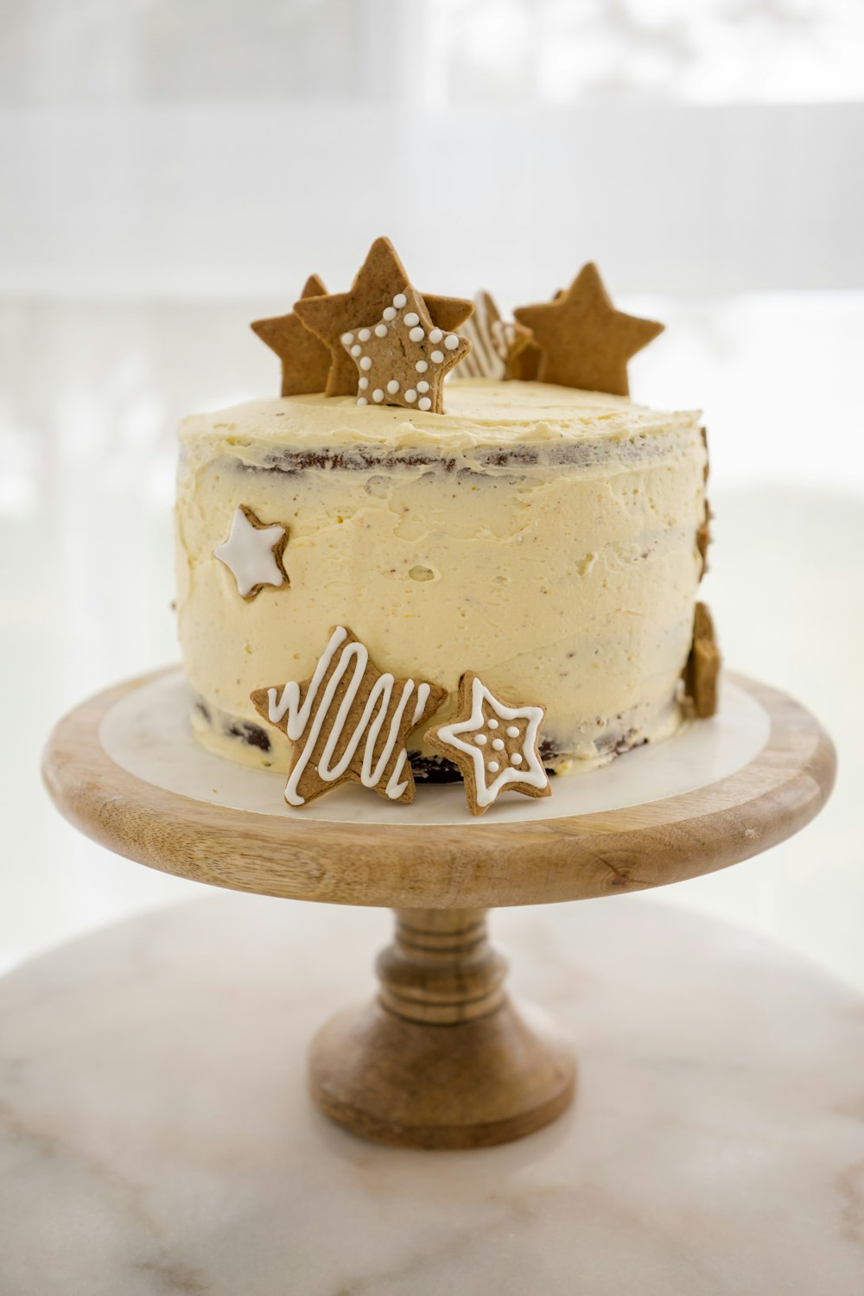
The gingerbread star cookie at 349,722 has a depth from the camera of 707 mm.
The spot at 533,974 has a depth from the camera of 948 mm.
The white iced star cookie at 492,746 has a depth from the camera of 704 mm.
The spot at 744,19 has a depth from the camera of 944 mm.
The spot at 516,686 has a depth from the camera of 727 mm.
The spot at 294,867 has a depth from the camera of 667 mm.
